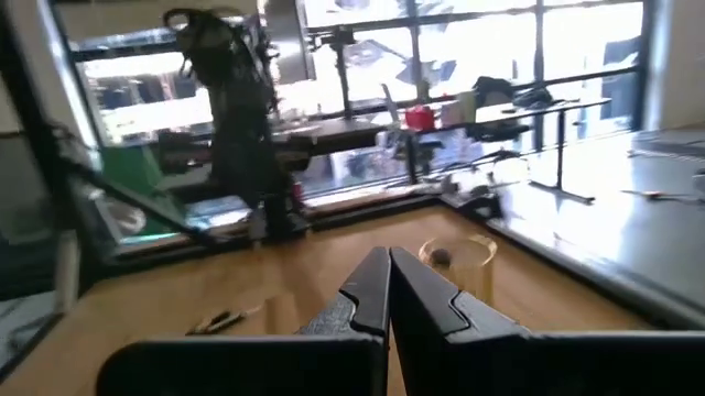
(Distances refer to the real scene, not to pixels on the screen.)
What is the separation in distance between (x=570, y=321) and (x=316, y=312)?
0.310m

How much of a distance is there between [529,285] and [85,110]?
3244 millimetres

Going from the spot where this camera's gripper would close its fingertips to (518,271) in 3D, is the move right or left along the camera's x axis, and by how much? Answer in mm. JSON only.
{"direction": "right", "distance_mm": 222}

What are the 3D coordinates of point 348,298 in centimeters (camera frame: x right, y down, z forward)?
(-0.2, 2.0, 7.1)

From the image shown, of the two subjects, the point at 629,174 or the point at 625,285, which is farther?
the point at 629,174

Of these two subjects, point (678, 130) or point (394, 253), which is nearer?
point (394, 253)

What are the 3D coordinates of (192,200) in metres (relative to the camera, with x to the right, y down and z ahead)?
(-0.499, 0.005, 1.065)

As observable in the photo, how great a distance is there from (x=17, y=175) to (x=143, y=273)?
150.2cm

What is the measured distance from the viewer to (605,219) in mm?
2432

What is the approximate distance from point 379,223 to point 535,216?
7.468 ft

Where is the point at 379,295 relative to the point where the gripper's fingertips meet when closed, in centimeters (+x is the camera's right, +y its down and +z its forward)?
(-0.6, 0.1, -3.6)

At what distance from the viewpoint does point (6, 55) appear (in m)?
0.554

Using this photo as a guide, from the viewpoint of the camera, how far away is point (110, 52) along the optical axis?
8.568ft

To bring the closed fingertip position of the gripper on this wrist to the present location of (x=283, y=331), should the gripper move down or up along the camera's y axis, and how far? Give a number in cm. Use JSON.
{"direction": "down", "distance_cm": 15.1}

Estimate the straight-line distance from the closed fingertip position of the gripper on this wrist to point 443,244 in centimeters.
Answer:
32.4

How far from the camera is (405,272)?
0.282 ft

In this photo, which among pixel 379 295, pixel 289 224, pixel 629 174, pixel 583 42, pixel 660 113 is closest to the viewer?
pixel 379 295

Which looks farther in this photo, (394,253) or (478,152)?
(478,152)

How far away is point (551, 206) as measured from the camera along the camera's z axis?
281.3cm

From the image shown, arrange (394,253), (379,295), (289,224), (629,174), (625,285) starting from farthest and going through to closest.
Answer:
(629,174)
(289,224)
(625,285)
(394,253)
(379,295)

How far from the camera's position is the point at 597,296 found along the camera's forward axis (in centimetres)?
44.3

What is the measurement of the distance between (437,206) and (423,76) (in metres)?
2.980

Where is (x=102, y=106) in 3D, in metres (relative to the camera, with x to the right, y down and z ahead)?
(-1.948, -0.706, 2.689)

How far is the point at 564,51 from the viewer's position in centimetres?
381.0

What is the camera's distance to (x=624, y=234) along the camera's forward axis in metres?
2.199

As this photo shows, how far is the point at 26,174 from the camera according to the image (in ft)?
5.320

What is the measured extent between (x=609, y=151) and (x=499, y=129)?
135.4cm
